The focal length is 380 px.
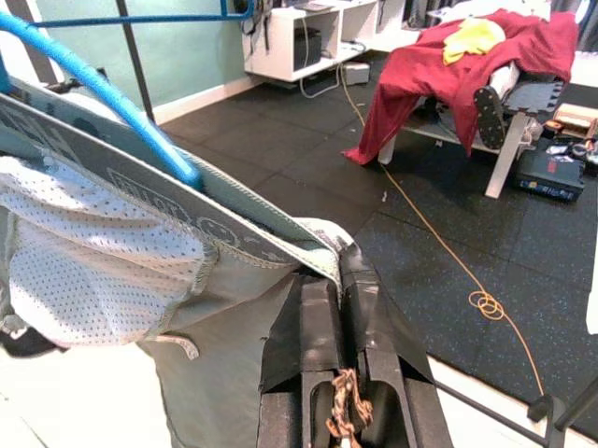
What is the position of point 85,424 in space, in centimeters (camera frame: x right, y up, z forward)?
(-46.2, -43.8, 80.1)

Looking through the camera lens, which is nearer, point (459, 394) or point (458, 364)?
point (459, 394)

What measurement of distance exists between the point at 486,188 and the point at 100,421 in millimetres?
1430

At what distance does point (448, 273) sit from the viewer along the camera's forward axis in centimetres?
109.7

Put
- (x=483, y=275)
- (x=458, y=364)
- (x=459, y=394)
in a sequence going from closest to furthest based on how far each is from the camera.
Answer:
(x=459, y=394), (x=458, y=364), (x=483, y=275)

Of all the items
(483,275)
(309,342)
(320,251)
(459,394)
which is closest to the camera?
(309,342)

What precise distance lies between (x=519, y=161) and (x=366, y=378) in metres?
1.646

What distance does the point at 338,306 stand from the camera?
7.9cm

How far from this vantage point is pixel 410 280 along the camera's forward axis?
1076 millimetres

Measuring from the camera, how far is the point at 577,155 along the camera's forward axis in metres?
1.550

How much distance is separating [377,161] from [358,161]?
81mm

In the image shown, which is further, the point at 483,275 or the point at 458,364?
the point at 483,275

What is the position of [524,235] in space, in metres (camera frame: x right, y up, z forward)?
(0.734, -0.050, 1.222)

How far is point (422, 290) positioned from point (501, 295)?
0.211m

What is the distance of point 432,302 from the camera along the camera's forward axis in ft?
3.314

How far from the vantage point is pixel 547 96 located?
44.13 inches

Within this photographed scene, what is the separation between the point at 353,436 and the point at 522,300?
3.720ft

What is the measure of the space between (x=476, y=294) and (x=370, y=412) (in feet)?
3.577

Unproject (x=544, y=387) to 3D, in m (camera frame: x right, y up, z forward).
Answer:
(0.540, -0.371, 0.828)

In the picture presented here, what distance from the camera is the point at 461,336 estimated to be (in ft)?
3.055

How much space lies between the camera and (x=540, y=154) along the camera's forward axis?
4.928 feet

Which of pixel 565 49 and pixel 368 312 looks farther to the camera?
pixel 565 49

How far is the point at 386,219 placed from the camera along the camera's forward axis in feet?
4.236
